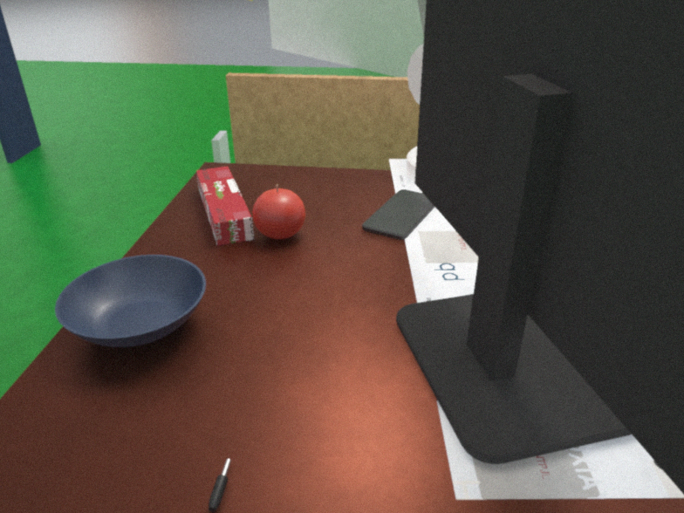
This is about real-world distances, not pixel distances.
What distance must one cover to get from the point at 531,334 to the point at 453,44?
1.013ft

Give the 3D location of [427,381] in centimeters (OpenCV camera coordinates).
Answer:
(8.3, 12.0, 55.5)

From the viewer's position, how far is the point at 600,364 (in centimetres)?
42.1

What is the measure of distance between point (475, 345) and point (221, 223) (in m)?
0.377

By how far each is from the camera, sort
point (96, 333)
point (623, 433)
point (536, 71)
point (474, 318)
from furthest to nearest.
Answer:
point (96, 333)
point (474, 318)
point (623, 433)
point (536, 71)

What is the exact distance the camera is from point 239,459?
0.483 metres

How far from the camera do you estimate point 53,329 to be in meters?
1.972

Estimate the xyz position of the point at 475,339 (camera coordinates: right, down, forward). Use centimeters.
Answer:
(13.1, 8.2, 56.8)

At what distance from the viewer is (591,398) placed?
1.724 feet

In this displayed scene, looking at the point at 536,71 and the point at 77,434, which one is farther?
the point at 77,434

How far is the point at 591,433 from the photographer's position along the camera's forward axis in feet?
1.612

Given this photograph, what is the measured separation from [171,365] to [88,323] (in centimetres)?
11.6

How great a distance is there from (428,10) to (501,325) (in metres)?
0.357

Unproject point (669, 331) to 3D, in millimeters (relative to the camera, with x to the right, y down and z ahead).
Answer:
(199, 46, 351)

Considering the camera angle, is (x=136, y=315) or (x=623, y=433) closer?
(x=623, y=433)

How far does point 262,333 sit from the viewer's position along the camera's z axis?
62.3 cm

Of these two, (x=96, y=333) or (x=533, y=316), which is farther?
(x=96, y=333)

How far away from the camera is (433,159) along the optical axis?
0.680 m

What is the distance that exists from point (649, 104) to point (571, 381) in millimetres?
292

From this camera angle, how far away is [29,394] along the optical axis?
0.548m

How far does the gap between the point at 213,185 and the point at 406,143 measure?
0.470m

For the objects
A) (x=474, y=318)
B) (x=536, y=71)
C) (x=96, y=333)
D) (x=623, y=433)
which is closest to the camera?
(x=536, y=71)

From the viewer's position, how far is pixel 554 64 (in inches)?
16.80
